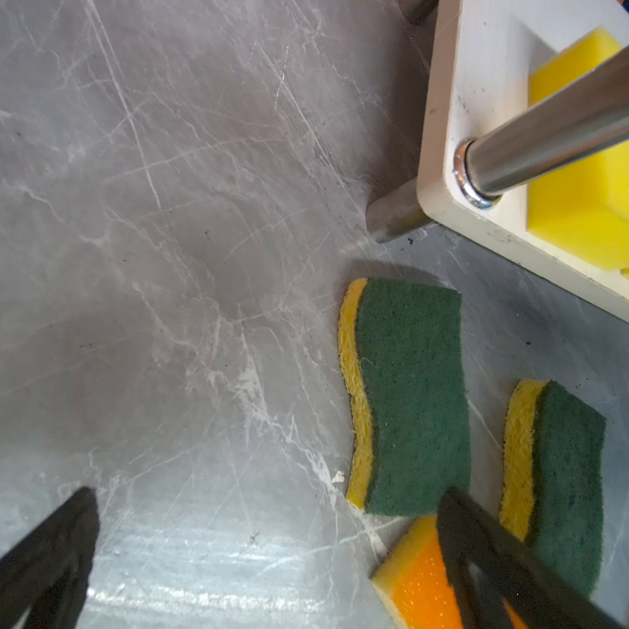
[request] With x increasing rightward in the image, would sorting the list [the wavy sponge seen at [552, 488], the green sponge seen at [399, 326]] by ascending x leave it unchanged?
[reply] no
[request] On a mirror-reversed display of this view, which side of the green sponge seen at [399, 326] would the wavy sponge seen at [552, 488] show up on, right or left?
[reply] left
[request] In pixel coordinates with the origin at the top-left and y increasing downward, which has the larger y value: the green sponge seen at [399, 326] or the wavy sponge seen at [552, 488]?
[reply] the wavy sponge
